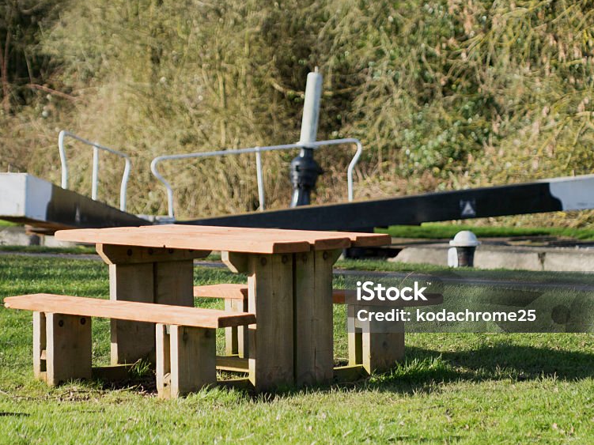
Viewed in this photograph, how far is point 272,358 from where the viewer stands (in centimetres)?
968

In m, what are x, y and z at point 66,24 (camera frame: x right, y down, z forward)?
(-4.62, -3.98, 38.01)

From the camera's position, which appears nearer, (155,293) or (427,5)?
(155,293)

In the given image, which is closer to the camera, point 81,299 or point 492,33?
point 81,299

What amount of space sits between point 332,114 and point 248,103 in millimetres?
2033

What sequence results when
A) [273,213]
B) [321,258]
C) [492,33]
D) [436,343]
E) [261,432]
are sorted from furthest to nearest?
[492,33]
[273,213]
[436,343]
[321,258]
[261,432]

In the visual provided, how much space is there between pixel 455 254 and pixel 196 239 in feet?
37.3

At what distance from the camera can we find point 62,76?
1504 inches

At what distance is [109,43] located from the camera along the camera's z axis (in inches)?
1368

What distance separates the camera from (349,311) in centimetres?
1071

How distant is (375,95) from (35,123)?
7.26 metres

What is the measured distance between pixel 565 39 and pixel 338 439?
2128 centimetres

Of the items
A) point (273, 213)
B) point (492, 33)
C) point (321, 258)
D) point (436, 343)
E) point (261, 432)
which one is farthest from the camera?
point (492, 33)

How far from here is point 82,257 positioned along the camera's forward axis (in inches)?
880

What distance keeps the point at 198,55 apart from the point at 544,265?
12350 mm

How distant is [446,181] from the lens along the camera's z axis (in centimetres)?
3125

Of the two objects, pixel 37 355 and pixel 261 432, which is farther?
pixel 37 355

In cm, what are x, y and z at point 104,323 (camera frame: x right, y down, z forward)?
(-141, 74, 1391)

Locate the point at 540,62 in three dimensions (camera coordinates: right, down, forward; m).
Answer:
(3.69, -2.42, 28.86)

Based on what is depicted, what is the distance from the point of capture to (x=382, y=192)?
1242 inches

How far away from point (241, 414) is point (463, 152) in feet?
75.2

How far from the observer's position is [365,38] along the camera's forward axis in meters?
32.5

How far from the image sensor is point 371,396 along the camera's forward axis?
944 cm
